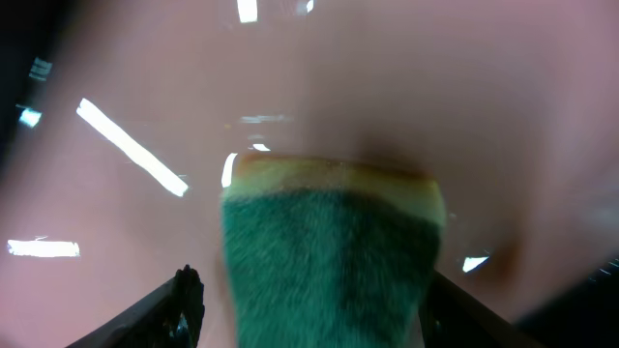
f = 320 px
Seen from the camera, the spot at (569,263) lies further off than the spot at (384,24) by about 0.023 m.
Seen from the camera, the spot at (164,53) lies at a depth of 0.086 m.
From where the picture was taken, the spot at (567,255) is about 0.102 m away.
The spot at (557,69) is at a depth of 0.081 m.
